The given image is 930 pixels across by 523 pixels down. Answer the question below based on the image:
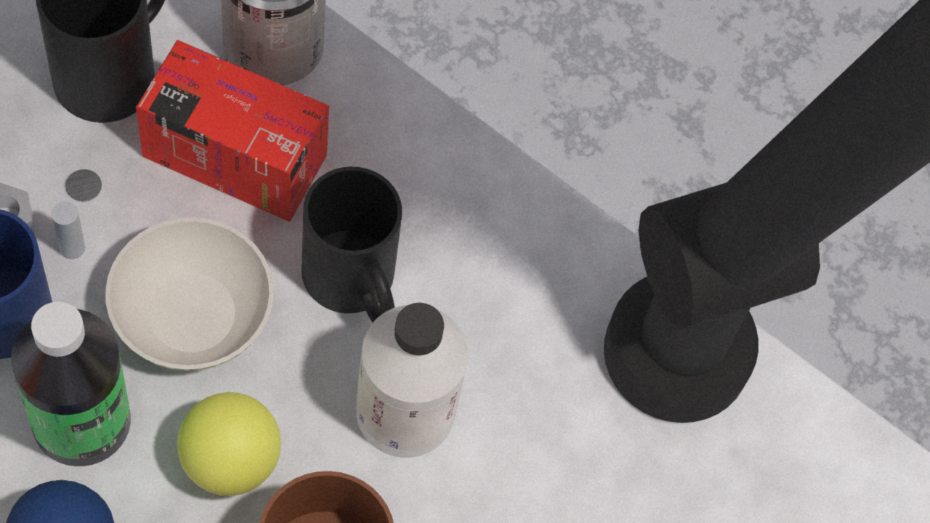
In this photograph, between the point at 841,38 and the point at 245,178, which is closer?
the point at 245,178

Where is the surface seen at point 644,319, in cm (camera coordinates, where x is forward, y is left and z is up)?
(131.5, -12.2, -4.0)

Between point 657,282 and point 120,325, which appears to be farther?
point 120,325

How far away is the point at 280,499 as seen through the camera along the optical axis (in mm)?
1210

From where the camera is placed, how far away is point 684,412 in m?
1.307

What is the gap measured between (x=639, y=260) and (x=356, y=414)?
235 mm

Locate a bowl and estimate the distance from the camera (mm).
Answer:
(189,293), 1333 mm

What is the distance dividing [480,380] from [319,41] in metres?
0.275

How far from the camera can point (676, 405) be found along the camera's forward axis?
1.299 meters

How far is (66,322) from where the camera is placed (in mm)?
1148

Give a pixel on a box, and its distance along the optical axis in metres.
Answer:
(233, 130), 1.312 metres

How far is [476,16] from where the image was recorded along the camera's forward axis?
2.378m

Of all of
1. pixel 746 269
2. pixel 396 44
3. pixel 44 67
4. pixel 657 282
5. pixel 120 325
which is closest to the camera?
pixel 746 269

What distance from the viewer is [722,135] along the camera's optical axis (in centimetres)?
233.6

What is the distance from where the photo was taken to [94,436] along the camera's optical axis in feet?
4.051

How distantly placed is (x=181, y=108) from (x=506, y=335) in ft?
0.895

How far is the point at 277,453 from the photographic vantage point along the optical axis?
125.1 cm

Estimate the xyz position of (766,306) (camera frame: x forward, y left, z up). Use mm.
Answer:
(2242, -350, -53)

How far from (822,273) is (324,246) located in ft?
3.714
